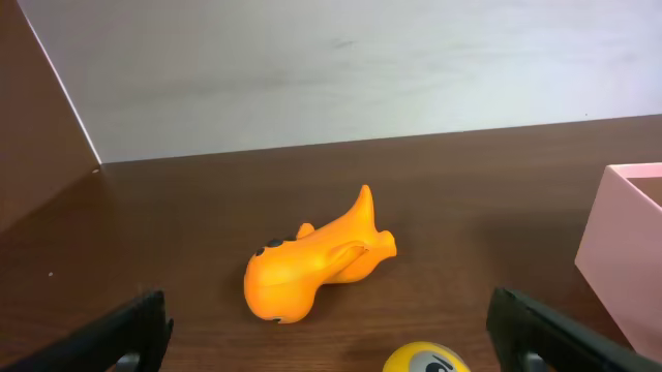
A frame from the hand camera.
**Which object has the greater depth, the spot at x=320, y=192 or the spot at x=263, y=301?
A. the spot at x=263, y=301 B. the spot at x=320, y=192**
B

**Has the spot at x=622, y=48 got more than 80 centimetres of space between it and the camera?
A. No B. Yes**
A

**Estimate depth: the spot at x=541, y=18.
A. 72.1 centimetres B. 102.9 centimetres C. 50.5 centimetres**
C

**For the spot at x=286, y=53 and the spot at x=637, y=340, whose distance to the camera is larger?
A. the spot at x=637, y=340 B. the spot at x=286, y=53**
B

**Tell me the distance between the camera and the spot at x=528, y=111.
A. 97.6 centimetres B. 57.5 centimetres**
B

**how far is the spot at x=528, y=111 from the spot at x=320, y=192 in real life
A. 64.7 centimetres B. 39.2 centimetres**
B

